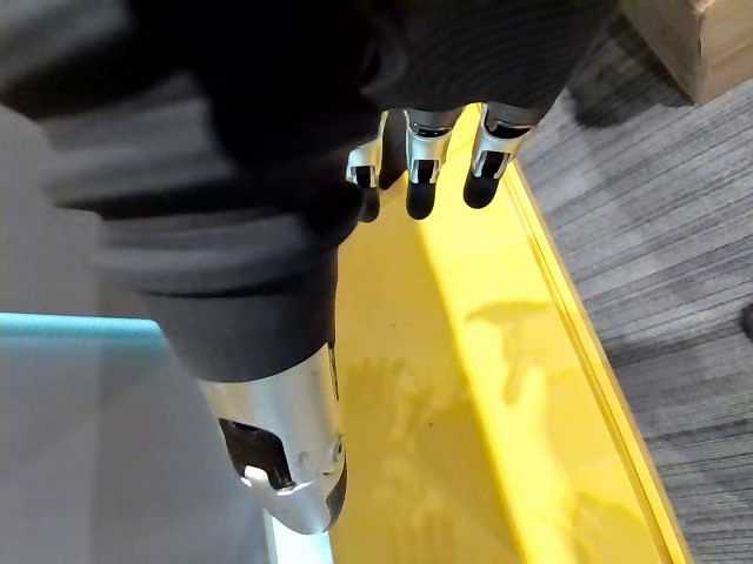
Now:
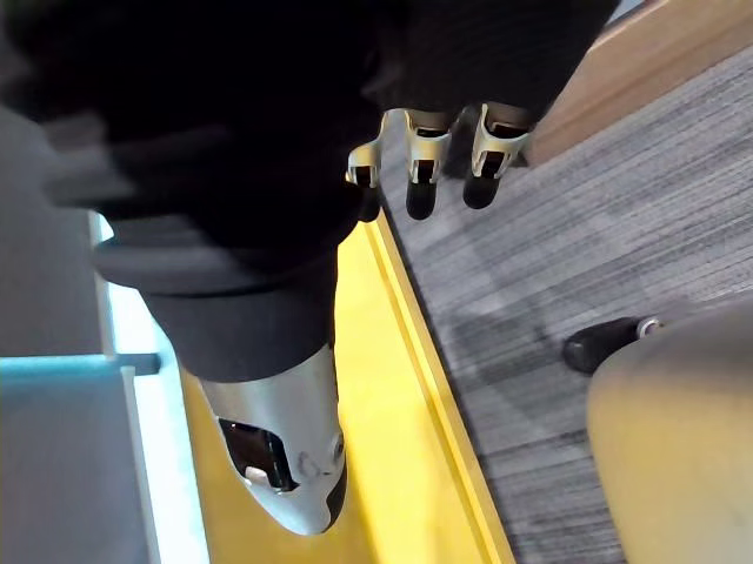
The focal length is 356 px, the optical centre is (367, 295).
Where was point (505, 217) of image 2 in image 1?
[662, 166]
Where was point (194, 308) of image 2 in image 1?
on the gripper
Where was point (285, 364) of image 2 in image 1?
on the gripper
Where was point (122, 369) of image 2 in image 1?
hidden
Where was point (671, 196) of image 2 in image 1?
out of view
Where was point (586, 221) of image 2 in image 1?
out of view
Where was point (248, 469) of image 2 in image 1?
on the gripper
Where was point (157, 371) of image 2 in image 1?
hidden
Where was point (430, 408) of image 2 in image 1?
[584, 373]
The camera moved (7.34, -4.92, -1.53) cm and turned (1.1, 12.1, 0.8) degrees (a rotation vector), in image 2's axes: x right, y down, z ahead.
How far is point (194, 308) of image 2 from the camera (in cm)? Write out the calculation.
In image 1: it moves with the camera, so can't triangulate
Estimated depth ≈ 5.6 cm
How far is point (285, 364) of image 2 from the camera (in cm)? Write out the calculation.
In image 1: it moves with the camera, so can't triangulate
Estimated depth ≈ 6.3 cm
